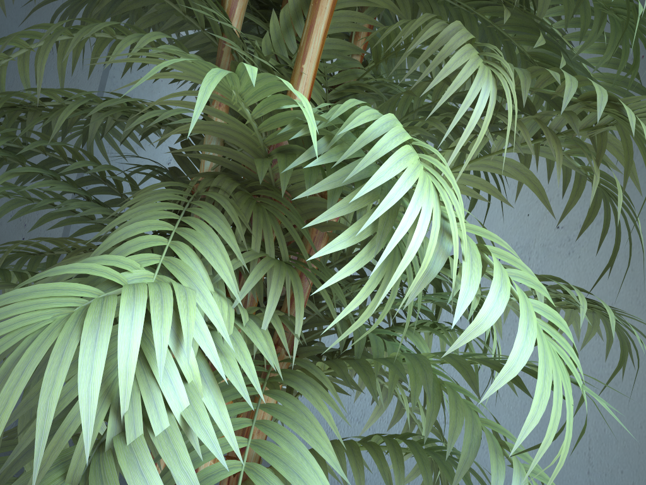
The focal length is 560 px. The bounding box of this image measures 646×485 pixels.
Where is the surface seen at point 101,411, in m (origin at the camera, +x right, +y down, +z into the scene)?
(-0.12, 0.09, 0.30)

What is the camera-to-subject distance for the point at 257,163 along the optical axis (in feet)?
1.59

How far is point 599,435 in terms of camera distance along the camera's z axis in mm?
1403

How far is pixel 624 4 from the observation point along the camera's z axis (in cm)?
59

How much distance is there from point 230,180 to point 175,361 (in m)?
0.23

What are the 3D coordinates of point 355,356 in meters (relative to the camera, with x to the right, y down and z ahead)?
(0.03, 0.11, 0.54)

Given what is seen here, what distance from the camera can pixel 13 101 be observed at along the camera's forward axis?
0.63m

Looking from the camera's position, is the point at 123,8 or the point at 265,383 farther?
the point at 123,8

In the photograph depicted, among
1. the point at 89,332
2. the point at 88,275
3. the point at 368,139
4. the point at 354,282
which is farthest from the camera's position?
the point at 354,282

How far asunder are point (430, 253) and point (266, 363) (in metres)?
0.23

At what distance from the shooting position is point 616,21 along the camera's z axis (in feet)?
2.01

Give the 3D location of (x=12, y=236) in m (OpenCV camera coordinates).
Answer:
(-1.27, -0.02, 2.30)

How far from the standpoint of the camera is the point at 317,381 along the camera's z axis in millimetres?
516

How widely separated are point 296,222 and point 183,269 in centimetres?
16

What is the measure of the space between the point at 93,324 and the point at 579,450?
1.44 metres

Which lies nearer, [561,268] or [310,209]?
[310,209]

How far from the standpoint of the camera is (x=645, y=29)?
1.92ft

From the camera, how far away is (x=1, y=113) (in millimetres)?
617

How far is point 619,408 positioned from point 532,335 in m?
1.23

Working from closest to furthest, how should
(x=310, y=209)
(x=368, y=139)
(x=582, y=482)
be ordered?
(x=368, y=139) → (x=310, y=209) → (x=582, y=482)

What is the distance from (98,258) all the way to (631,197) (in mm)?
1453

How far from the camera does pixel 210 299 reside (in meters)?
0.37

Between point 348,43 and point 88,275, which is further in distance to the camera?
point 348,43
